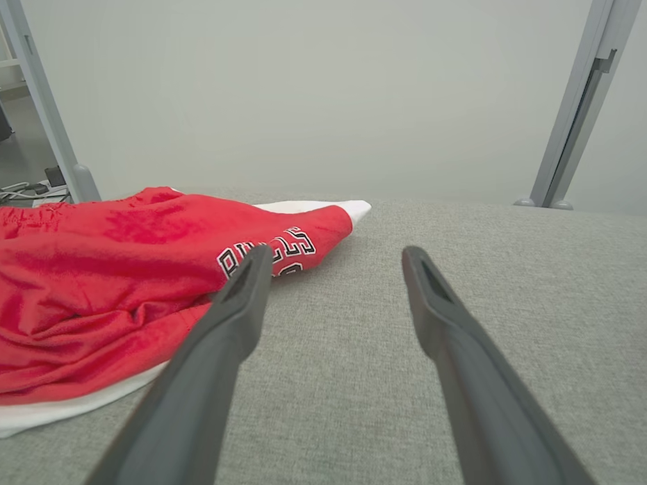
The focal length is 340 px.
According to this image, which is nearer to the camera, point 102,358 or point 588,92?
point 102,358

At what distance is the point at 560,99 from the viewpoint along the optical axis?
51.8 cm

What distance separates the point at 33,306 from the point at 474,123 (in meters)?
0.62

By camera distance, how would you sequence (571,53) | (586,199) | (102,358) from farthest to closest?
(586,199) → (571,53) → (102,358)

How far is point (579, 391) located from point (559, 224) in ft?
0.63

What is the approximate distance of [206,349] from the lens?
7.3 cm

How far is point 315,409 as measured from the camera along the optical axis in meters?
0.17

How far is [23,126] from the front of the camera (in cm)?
179.2

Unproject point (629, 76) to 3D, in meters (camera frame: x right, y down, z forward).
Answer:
(0.482, -0.262, 0.479)

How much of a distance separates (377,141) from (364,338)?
49.7 cm

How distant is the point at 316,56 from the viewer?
566 mm

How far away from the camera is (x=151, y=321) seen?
0.20m

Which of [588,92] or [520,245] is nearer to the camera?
[520,245]

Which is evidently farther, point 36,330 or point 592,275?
point 592,275

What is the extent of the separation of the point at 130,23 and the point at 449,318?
2.491 feet

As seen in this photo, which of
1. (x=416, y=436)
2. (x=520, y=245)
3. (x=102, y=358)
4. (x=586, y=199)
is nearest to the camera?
(x=416, y=436)

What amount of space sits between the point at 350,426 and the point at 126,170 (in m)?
0.81

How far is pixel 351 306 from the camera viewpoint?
22.2cm

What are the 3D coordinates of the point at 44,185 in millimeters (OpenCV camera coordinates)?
(-923, -190, 1155)

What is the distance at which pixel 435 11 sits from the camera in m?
0.49

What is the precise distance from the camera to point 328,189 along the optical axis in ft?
2.30

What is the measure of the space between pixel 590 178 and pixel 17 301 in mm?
771

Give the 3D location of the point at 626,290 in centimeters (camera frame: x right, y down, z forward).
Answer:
(21.5, 3.5, 22.2)
